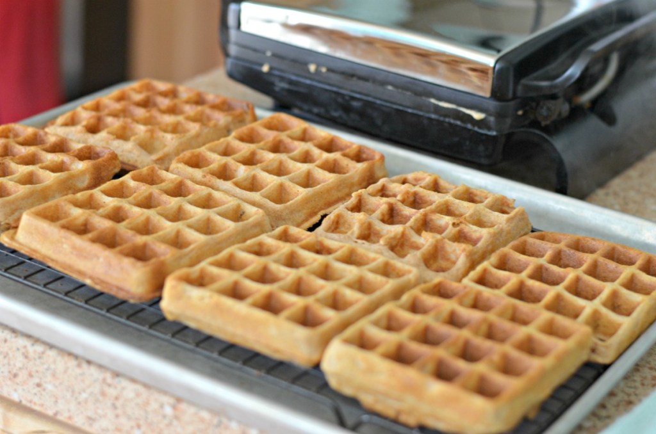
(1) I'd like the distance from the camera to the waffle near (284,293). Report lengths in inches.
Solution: 29.1 in.
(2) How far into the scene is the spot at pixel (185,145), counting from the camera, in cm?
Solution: 95.8 cm.
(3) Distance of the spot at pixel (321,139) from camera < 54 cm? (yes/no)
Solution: No.
